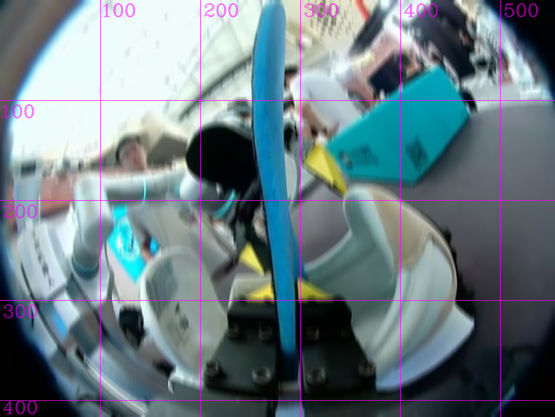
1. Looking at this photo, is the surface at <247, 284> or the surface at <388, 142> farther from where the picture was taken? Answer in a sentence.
It's the surface at <388, 142>.
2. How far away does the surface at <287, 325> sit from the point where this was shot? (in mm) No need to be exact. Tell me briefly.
Roughly 63 millimetres from the viewpoint.
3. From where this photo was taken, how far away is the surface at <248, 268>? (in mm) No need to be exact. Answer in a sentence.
It's roughly 579 millimetres from the lens.
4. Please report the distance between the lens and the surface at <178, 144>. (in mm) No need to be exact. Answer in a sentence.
I'd say 4796 millimetres.
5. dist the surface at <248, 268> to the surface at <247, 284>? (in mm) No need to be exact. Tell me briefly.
Looks like 498 millimetres.
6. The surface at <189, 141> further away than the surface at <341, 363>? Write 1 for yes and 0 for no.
1
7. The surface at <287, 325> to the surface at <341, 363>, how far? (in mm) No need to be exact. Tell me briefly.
Just about 27 millimetres.
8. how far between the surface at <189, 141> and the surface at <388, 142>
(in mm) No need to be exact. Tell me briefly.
Straight line: 285 millimetres.
